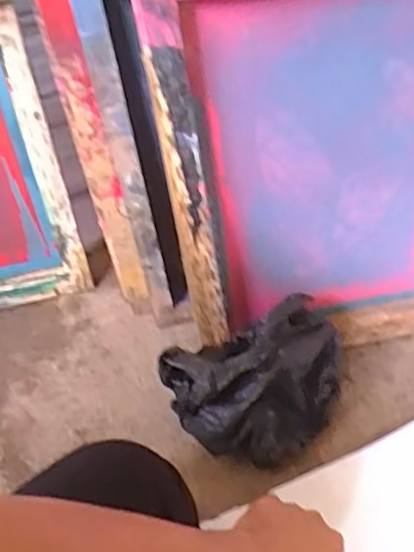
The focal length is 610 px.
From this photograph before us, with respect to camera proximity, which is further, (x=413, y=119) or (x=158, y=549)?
(x=413, y=119)

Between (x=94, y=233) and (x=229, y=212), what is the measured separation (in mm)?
377

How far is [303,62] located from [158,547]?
0.435 m

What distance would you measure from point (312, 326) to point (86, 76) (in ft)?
1.165

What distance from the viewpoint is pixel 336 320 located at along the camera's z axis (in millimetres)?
763

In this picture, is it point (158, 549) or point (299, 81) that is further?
point (299, 81)

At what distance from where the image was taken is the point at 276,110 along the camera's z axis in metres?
0.607

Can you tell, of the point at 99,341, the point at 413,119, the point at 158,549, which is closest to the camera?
the point at 158,549

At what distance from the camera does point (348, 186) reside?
26.75 inches

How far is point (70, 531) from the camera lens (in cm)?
37.8

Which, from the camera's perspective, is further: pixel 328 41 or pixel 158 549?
pixel 328 41

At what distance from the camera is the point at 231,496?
2.222 ft

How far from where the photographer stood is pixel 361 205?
0.695 m

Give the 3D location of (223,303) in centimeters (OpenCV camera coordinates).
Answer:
(2.0, 3.2, 70.6)

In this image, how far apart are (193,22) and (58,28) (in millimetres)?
135

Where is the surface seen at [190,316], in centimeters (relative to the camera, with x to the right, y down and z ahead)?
(-2.1, 5.5, 82.7)

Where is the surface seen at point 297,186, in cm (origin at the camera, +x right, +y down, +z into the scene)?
(10.1, -9.8, 67.0)

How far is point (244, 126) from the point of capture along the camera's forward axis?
616 millimetres

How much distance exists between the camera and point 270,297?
0.748 metres

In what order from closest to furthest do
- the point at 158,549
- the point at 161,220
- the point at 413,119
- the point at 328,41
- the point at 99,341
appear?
the point at 158,549, the point at 328,41, the point at 413,119, the point at 161,220, the point at 99,341

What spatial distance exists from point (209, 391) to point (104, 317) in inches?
10.73

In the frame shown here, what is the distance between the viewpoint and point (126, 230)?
766mm

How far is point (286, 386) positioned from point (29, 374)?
360 mm
